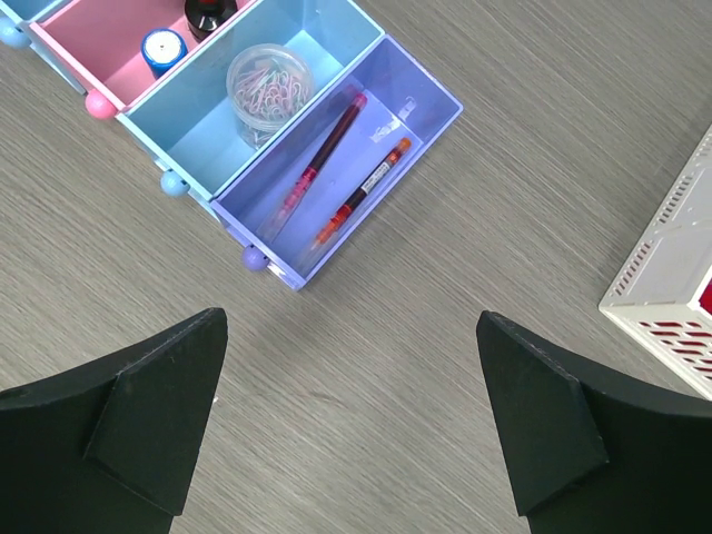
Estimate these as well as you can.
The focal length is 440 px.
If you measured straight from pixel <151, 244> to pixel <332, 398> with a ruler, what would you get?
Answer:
Approx. 17.8 cm.
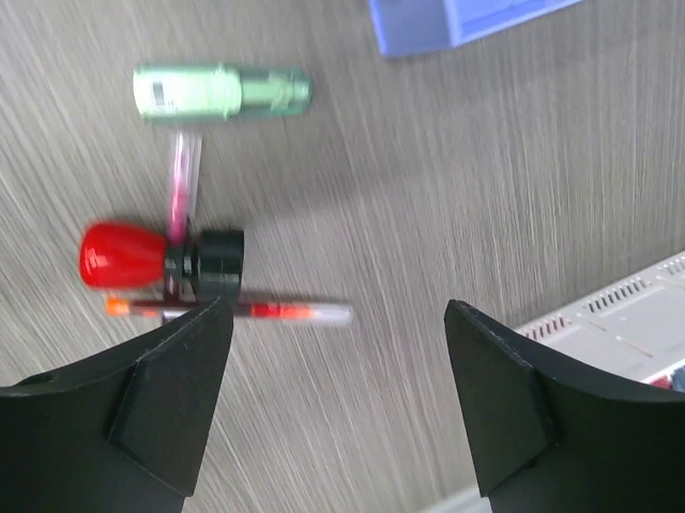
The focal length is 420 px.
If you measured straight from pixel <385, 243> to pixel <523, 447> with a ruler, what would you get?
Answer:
Approx. 19.4 cm.
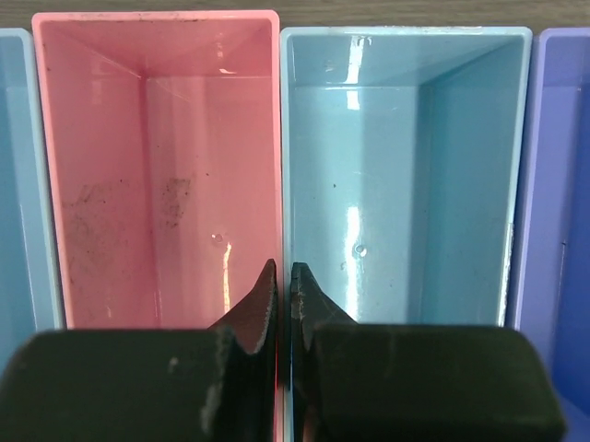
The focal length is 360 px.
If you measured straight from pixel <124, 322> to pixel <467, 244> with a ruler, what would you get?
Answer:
Approx. 15.6 cm.
